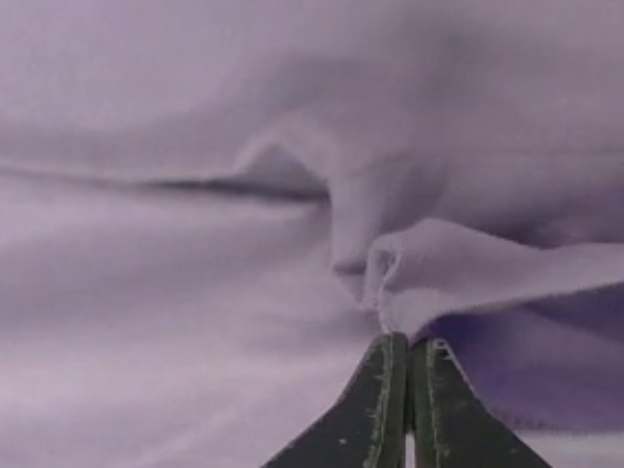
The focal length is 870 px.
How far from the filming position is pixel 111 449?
0.219 m

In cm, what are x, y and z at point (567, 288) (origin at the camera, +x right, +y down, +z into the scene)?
(5.5, 1.1, 18.3)

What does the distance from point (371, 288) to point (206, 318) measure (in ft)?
0.138

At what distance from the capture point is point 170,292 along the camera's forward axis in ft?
0.688

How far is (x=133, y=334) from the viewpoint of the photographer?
0.213m

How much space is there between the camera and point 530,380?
185 mm

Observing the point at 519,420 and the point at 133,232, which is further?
the point at 133,232

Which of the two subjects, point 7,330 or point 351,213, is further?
point 7,330

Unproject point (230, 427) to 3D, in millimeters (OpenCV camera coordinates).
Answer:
(-20, 46, 210)

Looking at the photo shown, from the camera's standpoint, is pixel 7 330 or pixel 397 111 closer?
pixel 397 111

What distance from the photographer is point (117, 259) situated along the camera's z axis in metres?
0.211

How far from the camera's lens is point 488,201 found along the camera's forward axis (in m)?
0.195

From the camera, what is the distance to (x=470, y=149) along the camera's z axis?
195 millimetres

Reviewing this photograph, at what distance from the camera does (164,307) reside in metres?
0.210

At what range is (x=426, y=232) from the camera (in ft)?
0.611

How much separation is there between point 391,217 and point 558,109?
0.045m

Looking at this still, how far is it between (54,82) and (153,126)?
1.04 inches

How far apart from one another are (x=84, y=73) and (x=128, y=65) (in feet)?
0.037

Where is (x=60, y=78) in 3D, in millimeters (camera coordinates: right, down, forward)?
(-59, -37, 212)

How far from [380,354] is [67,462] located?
4.70 inches

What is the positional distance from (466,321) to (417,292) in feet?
0.045
